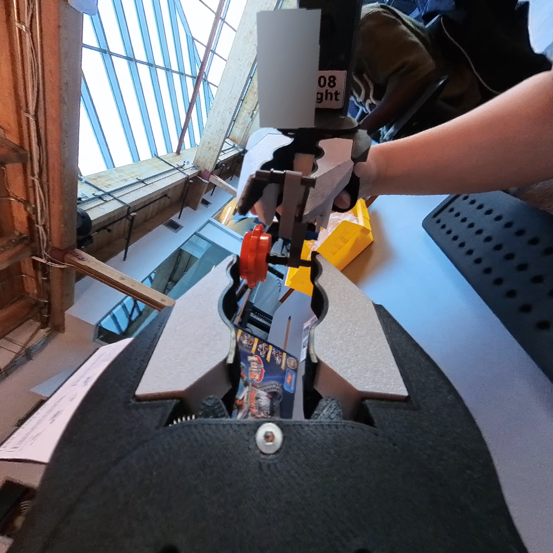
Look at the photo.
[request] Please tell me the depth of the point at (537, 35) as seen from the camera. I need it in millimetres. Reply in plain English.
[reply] The point at (537, 35) has a depth from the camera of 1621mm.
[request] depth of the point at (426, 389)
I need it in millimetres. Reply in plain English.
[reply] Along the camera's viewing axis, the point at (426, 389) is 63mm out.
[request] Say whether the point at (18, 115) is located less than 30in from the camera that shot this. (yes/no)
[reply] No
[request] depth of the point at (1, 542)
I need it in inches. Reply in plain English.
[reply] The point at (1, 542) is at a depth of 99in.
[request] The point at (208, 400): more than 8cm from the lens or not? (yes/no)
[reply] No
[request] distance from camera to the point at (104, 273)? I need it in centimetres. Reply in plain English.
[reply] The camera sees the point at (104, 273) at a depth of 313cm.
